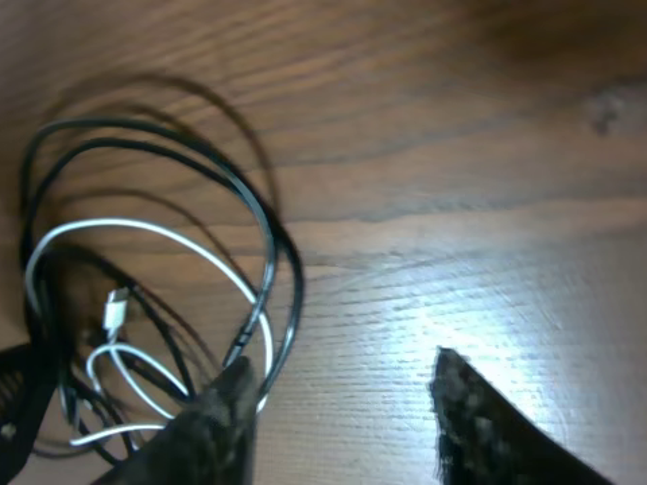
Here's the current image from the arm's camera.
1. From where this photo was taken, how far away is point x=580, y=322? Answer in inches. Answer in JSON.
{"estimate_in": 6.4}
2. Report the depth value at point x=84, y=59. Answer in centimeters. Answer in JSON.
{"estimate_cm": 21.1}
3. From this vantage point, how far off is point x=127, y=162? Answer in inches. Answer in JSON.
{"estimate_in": 8.7}
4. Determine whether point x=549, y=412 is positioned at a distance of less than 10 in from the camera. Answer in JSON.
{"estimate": true}
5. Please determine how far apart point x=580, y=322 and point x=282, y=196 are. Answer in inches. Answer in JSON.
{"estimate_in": 5.1}
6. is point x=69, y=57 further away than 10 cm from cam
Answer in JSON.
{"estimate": true}
